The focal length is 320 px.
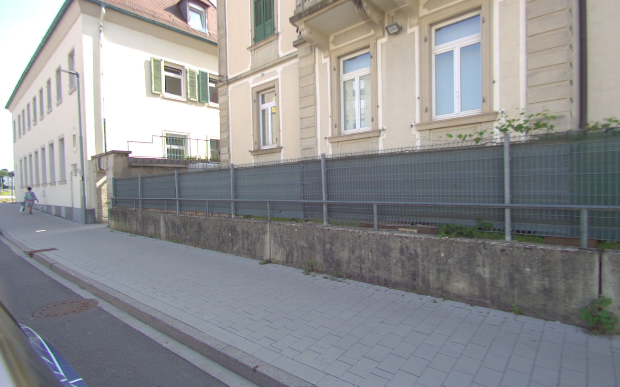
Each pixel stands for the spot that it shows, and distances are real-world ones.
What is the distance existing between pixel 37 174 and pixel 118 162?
49.6ft

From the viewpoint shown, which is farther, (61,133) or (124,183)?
(61,133)

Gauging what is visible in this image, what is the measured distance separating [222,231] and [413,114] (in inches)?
189

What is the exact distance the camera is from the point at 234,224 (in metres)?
6.56

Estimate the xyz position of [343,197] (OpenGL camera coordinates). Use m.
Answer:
(0.59, -0.08, -4.93)

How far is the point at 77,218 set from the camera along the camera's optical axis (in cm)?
1489

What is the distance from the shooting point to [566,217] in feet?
10.4

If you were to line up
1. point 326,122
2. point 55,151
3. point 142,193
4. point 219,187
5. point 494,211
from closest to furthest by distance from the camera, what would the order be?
point 494,211, point 219,187, point 326,122, point 142,193, point 55,151

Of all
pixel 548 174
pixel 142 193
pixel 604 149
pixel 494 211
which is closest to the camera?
pixel 604 149

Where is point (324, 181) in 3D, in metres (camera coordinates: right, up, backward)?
(0.31, 0.16, -5.10)

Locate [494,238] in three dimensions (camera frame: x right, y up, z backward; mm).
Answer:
(2000, -477, -3406)

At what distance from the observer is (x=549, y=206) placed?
321 centimetres

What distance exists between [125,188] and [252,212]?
7113mm

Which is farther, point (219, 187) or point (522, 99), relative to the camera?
point (219, 187)

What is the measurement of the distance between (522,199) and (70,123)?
18304 mm

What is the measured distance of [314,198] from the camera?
17.0 ft

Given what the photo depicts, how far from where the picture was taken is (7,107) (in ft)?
94.2

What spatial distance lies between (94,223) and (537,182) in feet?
50.4

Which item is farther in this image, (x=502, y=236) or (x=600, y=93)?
(x=600, y=93)

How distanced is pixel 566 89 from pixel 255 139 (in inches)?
339

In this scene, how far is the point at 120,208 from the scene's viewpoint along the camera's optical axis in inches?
453

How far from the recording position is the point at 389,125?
24.3 feet

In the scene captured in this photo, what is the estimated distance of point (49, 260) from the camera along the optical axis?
689 cm
